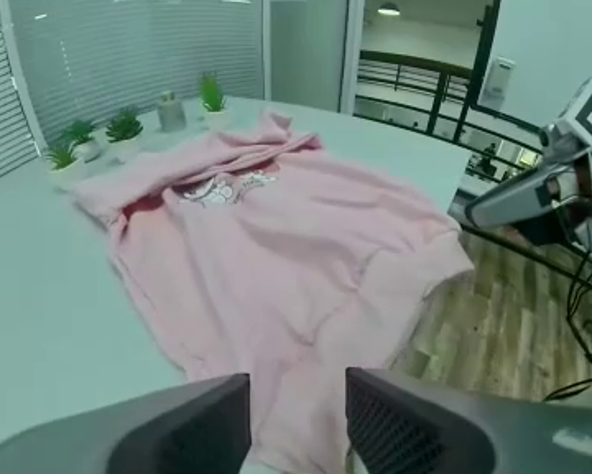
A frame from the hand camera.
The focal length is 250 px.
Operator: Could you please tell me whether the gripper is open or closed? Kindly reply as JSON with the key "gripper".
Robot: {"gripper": "open"}
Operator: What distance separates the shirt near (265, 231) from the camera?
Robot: around 22.3 cm
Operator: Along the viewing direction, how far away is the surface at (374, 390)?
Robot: around 7.4 cm
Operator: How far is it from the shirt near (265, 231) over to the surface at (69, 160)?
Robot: around 39.9 cm
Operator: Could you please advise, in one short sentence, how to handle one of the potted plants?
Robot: Grip it gently by the pot and keep it upright, rather than pulling on the leaves.
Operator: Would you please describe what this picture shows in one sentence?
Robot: A pink garment with a printed design lies spread on a pale table in front of a gripper, with small potted plants behind it and part of another robotic arm at the right.
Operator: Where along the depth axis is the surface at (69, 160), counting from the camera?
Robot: around 33.2 cm
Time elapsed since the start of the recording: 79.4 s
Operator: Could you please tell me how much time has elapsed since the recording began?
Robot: 79.4 seconds
